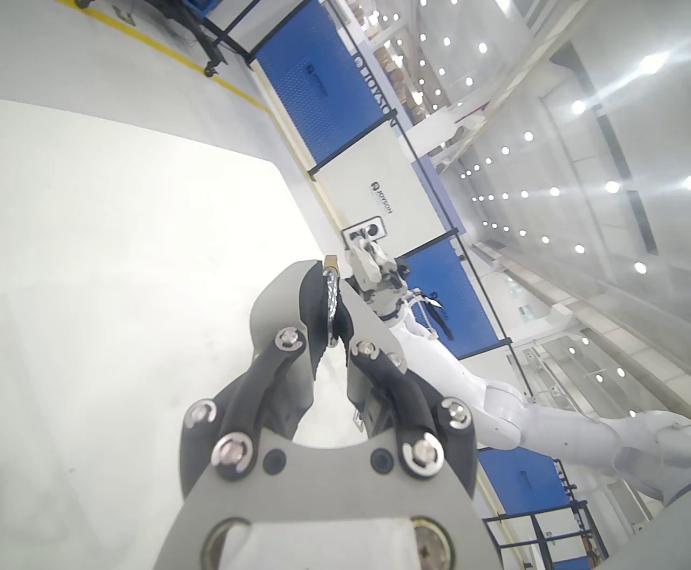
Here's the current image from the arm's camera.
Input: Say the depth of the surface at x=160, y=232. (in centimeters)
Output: Approximately 30.5 cm
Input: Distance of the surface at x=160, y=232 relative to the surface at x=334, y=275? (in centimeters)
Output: Approximately 28.7 cm
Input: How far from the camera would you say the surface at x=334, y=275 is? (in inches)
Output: Approximately 4.8 in
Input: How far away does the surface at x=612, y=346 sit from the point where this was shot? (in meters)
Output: Approximately 3.976 m
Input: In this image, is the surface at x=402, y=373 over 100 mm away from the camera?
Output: No
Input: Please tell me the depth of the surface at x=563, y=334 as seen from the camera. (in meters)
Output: Approximately 4.623 m
